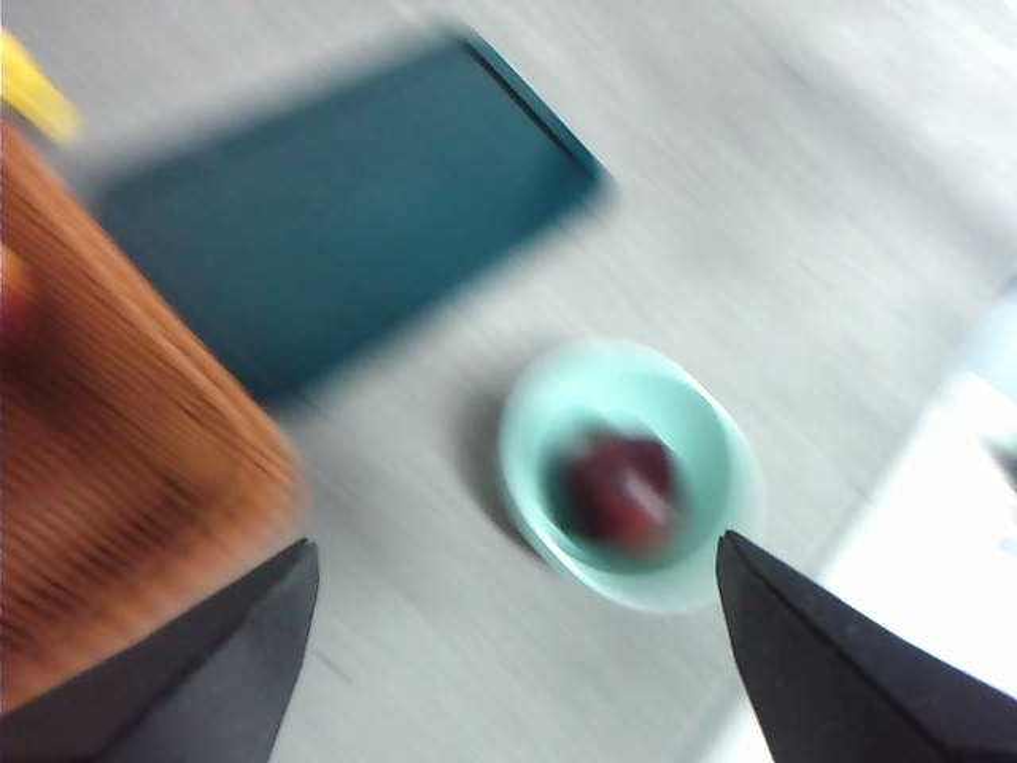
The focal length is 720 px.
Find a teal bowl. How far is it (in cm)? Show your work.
Position in the image: (595, 382)
Edge pixels: (561, 568), (693, 379)
Apparent span = sqrt((693 - 561)**2 + (568 - 379)**2) = 231 px
Real span ~ 12.0 cm
Distance from the camera = focal length * real span / apparent span = 720 * 12.0 / 231 = 37.4 cm
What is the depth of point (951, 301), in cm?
54.3
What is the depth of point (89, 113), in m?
0.375
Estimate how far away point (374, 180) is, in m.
0.414
